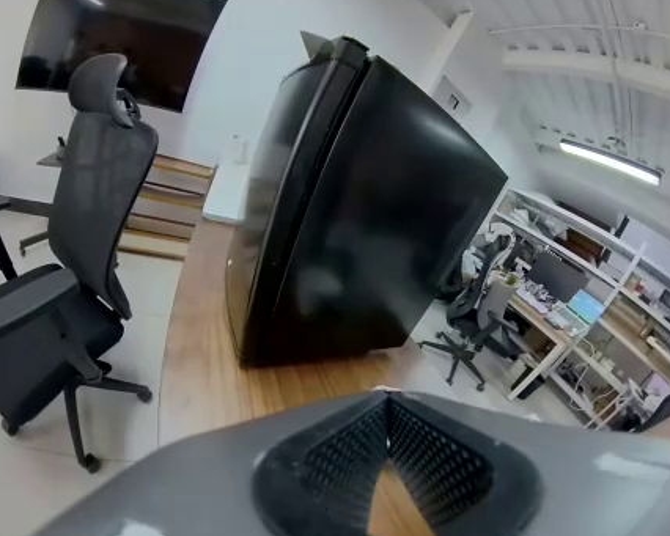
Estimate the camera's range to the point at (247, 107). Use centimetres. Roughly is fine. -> Around 151 cm.
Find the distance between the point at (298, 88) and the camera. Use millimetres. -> Around 275 mm.
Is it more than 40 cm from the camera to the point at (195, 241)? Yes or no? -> Yes.
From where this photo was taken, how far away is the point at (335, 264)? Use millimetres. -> Around 337 mm.
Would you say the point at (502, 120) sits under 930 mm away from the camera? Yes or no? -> No.
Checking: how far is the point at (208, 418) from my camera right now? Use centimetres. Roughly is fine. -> Around 30 cm.
